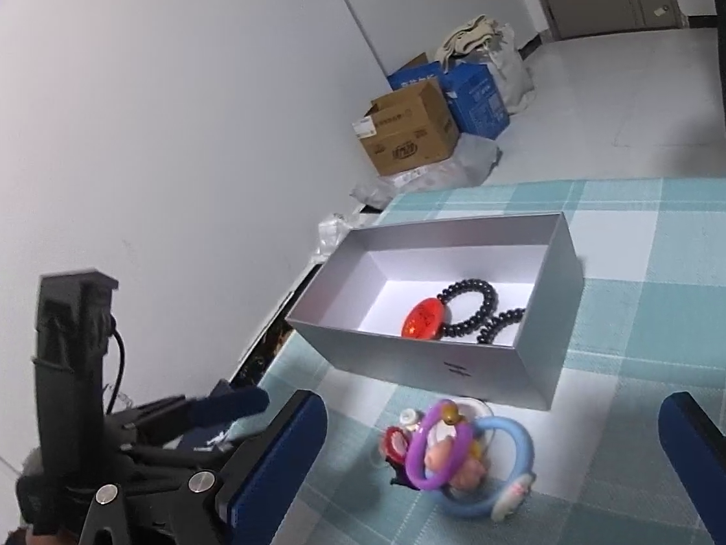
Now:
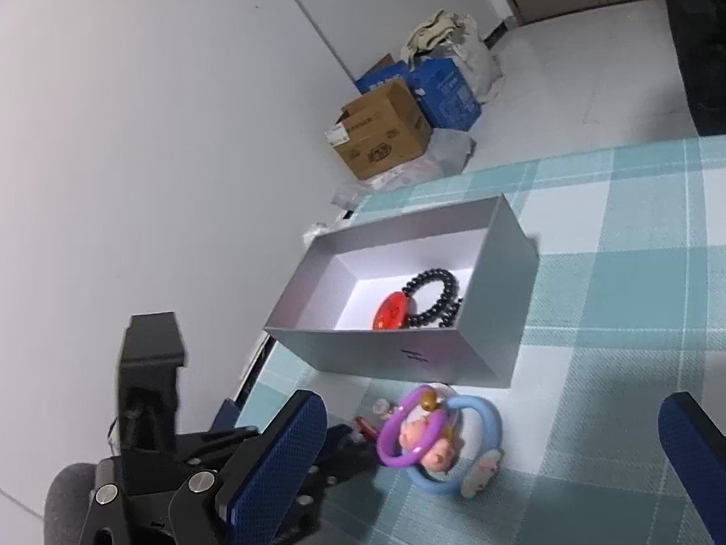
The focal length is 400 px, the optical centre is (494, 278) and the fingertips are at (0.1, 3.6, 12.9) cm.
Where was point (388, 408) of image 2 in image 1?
[416, 419]
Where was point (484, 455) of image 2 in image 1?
[516, 478]
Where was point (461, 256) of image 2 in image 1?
[506, 270]
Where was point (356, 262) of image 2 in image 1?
[389, 261]
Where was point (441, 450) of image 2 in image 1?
[468, 469]
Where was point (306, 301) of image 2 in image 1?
[332, 296]
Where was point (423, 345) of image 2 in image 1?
[470, 359]
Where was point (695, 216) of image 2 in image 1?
out of view
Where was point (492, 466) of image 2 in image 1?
[524, 490]
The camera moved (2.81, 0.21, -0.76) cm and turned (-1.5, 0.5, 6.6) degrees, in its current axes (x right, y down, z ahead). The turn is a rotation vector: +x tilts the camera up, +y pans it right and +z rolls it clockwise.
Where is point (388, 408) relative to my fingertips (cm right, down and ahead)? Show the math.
Match in image 1: (416, 419)
Lens distortion: too large to triangulate
Estimated depth ≈ 24.2 cm
Right of the camera ≈ -6.9 cm
Down from the camera ≈ 8.4 cm
From the fingertips = (right, down, depth) − fingertips = (-6.9, 8.4, 24.2) − (0.1, 3.6, 12.9) = (-7.0, 4.8, 11.3) cm
Between the fingers? no
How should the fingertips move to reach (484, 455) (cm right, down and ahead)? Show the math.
Match in image 1: (516, 478)
Lens distortion: too large to triangulate
Estimated depth ≈ 19.1 cm
Right of the camera ≈ -0.5 cm
Down from the camera ≈ 9.1 cm
From the fingertips = (right, down, depth) − fingertips = (-0.5, 9.1, 19.1) − (0.1, 3.6, 12.9) = (-0.6, 5.5, 6.2) cm
Between the fingers? no
